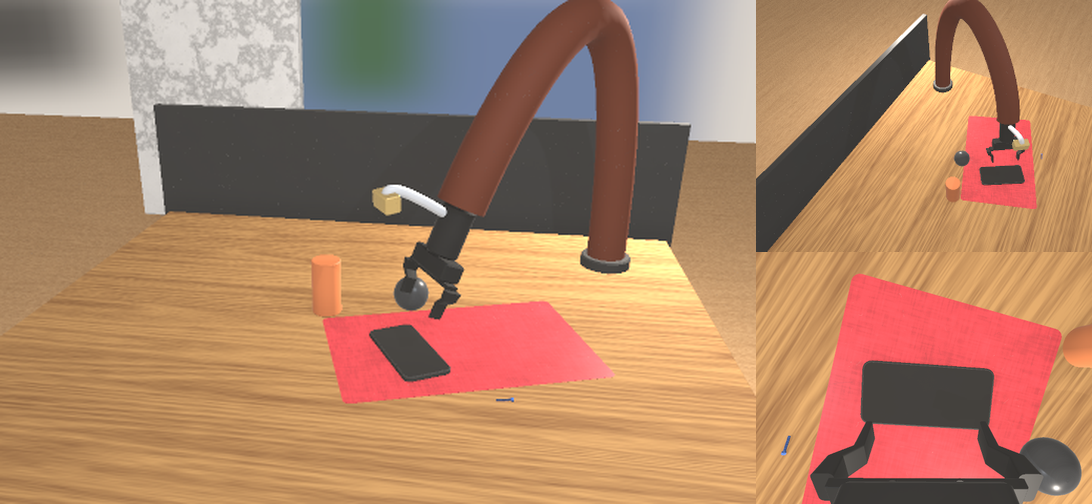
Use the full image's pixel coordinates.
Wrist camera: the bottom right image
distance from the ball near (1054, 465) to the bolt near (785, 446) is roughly 28.3 cm
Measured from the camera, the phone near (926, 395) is 22.2 cm away.
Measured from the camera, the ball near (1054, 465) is 18.8 cm away.
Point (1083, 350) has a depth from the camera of 20.1 cm.
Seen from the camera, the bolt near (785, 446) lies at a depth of 22.7 cm.
